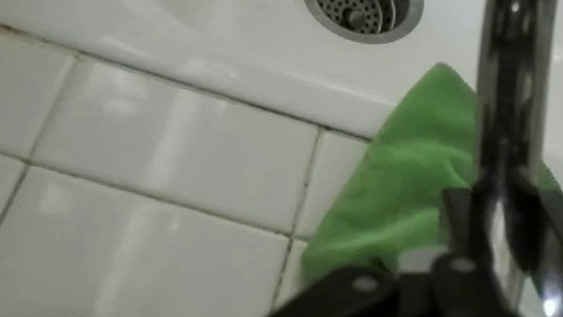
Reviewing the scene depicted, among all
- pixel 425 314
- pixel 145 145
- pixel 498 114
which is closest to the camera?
pixel 425 314

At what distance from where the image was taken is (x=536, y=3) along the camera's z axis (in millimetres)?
159

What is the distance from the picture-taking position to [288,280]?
0.295m

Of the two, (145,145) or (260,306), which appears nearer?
(260,306)

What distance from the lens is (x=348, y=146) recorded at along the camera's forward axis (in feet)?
1.062

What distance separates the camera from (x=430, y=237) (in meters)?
0.286

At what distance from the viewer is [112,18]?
0.337 metres

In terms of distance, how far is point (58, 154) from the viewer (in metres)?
0.305

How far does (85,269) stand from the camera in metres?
0.287

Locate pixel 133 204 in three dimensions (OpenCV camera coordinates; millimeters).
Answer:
(-61, 19, 300)

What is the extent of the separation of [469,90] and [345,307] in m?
0.243

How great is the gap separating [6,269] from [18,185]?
0.035 meters

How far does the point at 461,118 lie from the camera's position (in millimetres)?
324

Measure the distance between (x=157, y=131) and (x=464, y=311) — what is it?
230 millimetres

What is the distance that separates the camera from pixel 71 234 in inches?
11.48

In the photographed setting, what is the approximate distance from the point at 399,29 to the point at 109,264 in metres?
0.401

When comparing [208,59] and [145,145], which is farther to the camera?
[208,59]

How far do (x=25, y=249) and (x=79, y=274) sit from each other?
23 millimetres

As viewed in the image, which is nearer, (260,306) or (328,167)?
(260,306)

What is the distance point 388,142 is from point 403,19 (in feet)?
1.106

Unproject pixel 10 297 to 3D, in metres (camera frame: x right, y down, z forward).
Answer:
(-0.101, 0.053, 0.279)

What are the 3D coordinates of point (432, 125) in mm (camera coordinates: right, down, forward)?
(71, -16, 320)

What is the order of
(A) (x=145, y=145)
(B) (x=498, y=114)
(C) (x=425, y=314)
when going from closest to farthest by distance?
(C) (x=425, y=314)
(B) (x=498, y=114)
(A) (x=145, y=145)
